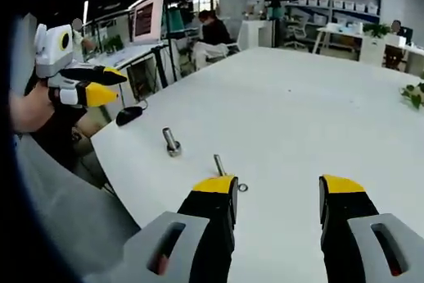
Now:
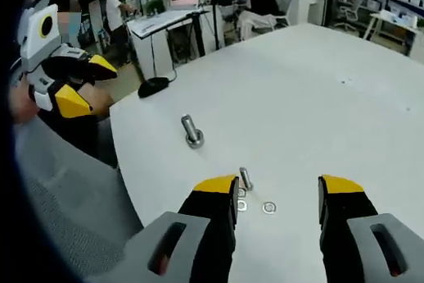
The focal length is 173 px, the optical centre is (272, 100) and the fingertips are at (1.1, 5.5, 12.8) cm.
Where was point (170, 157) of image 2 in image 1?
[155, 166]
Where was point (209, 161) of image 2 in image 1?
[190, 166]
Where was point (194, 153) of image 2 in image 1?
[175, 161]
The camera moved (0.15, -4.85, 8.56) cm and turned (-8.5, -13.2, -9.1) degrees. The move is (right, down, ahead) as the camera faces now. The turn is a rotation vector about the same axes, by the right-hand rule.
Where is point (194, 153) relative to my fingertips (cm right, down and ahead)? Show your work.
Same point in image 1: (175, 161)
Lens distortion: large, but it has little effect on this depth
Without the rotation = (175, 161) rotated by (8.5, 13.2, 9.1) degrees = (219, 118)
Shift in y = 118 - 153 = -35 px
Pixels from centre = 118 - 100 = 18 px
Depth = (focal length · move down - pixels from centre · move ahead) / shift = (173 · (-4.85) - 18 · 8.56) / (-35) = (-839.05 - 154.08) / (-35) = -993.13 / (-35) = 28.4 cm
Right of the camera ≈ -14.3 cm
Down from the camera ≈ 9.7 cm
Offset = (right, down, depth) - fingertips = (-14.3, 9.7, 28.4) - (1.1, 5.5, 12.8) = (-15.4, 4.2, 15.6) cm
Is that point where the fingertips would close? no
